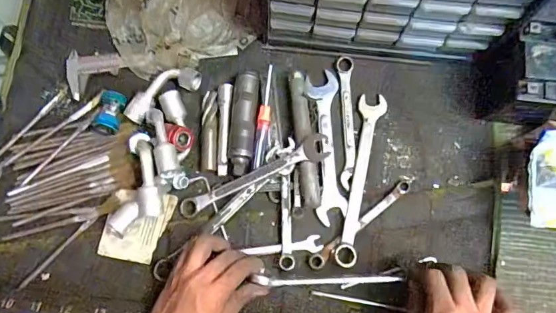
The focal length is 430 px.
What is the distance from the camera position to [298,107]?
54.9cm

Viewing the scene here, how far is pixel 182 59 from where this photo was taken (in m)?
0.549

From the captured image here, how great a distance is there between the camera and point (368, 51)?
1.893ft

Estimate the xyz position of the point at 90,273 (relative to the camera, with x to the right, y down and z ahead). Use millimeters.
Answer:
(-221, 138, 503)

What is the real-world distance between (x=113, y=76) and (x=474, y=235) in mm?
509

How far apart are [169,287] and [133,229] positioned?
0.089 m

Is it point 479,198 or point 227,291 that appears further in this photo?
point 479,198

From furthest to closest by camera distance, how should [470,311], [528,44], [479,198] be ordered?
[479,198] > [528,44] > [470,311]

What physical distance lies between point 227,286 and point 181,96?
24.5 cm

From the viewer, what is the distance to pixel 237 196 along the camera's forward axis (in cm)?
53.0

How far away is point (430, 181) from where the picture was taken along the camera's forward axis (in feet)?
1.828

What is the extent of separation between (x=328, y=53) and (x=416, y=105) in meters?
0.136

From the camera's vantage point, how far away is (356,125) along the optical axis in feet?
1.861

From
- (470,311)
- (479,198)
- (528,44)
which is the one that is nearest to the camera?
(470,311)

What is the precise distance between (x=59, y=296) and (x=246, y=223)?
23.2cm

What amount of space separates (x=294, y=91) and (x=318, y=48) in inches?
2.94

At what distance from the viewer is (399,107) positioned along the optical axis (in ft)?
1.901

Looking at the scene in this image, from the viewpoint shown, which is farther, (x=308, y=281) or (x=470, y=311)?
(x=308, y=281)

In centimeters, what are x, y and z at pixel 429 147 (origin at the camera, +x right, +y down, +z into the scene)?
(19.8, -1.2, 56.7)

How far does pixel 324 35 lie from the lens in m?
0.560

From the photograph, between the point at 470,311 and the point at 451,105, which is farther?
the point at 451,105

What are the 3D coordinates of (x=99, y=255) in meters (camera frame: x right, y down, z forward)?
(-0.214, 0.119, 0.511)

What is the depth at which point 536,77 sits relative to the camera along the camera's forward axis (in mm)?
481
